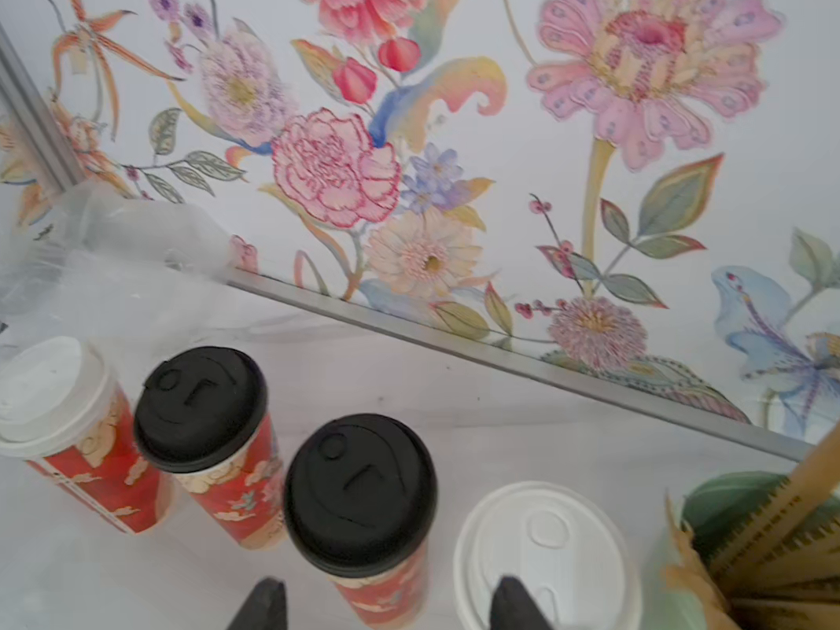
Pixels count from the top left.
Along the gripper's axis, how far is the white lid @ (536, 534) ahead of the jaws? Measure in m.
0.124 m.

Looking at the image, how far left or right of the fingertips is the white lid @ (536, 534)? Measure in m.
0.073 m to the right.

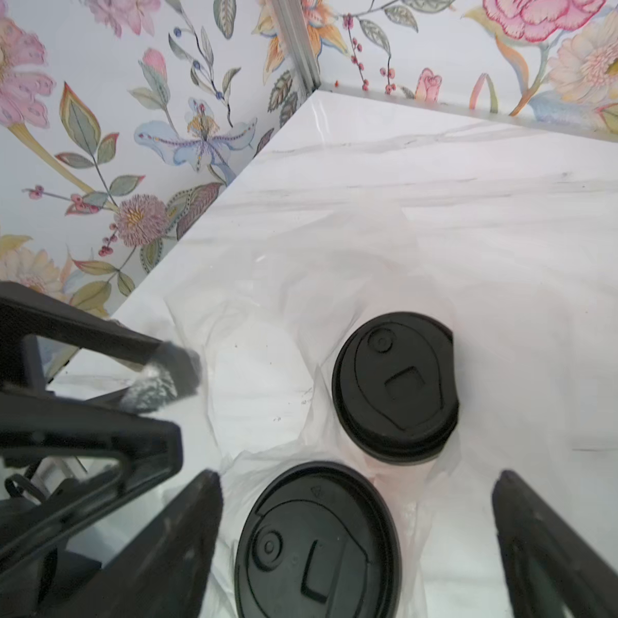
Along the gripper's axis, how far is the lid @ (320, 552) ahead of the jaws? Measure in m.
0.037 m.

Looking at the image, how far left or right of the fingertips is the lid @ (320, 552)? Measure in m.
0.018 m to the left.

